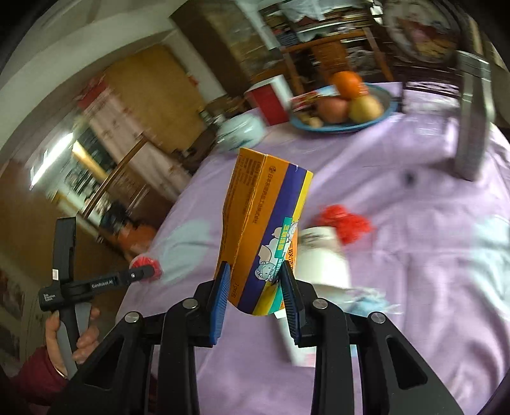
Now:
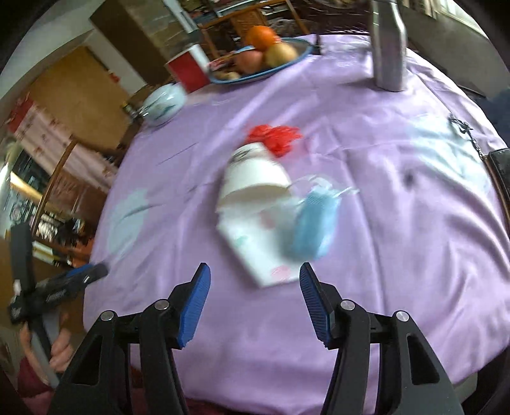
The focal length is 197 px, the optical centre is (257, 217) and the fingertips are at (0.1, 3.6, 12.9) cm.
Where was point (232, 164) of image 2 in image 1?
[300, 246]
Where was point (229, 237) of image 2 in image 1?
[279, 317]
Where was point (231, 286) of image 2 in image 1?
[268, 353]
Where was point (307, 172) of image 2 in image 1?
[367, 270]
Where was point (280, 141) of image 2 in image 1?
[350, 232]
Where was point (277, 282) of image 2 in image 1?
[309, 365]
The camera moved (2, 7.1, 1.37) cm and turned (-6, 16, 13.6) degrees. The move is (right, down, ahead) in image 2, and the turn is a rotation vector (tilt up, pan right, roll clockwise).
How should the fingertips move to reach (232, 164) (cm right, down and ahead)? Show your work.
In image 1: (300, 246)
Lens distortion: small
Corrected for the turn = (300, 246) rotated by (6, -16, -13.6) degrees = (248, 221)
Shift in y = 221 − 164 = 57 px
Pixels from centre = 221 − 217 = 4 px
Depth = (focal length × move down − pixels from centre × move ahead) / shift = (197 × 7.1 − 4 × 1.37) / 57 = (1398.7 − 5.48) / 57 = 1393.22 / 57 = 24.4 cm
Right of the camera ≈ -3.1 cm
Down from the camera ≈ -6.9 cm
Offset = (right, down, depth) − fingertips = (-3.1, -6.9, 24.4) − (0.1, 3.6, 12.9) = (-3.2, -10.5, 11.5) cm
Between the fingers? no
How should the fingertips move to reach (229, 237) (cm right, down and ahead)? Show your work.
In image 1: (279, 317)
Lens distortion: too large to triangulate
Estimated depth ≈ 21.8 cm
Right of the camera = (x − centre x) × depth / focal length = (229 − 257) × 21.8 / 197 = -3.1 cm
Down from the camera = (y − centre y) × depth / focal length = (237 − 217) × 21.8 / 197 = 2.2 cm
Offset = (right, down, depth) − fingertips = (-3.1, 2.2, 21.8) − (0.1, 3.6, 12.9) = (-3.2, -1.4, 8.9) cm
Between the fingers? no
